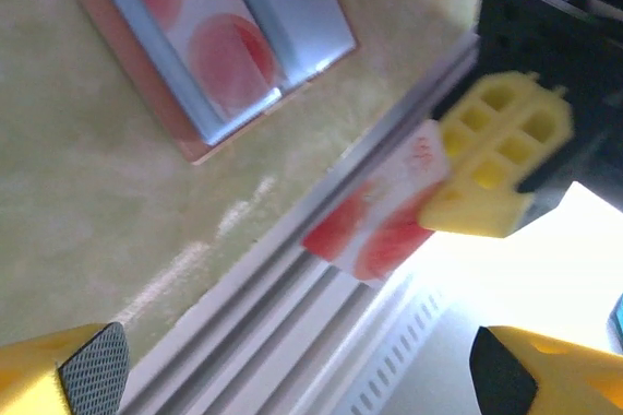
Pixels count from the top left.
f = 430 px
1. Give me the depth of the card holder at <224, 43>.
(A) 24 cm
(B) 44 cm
(A) 24 cm
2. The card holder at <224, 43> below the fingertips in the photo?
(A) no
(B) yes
(A) no
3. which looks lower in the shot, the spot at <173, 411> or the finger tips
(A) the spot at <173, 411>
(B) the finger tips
(A) the spot at <173, 411>
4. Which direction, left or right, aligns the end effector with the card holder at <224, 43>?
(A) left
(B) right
(A) left
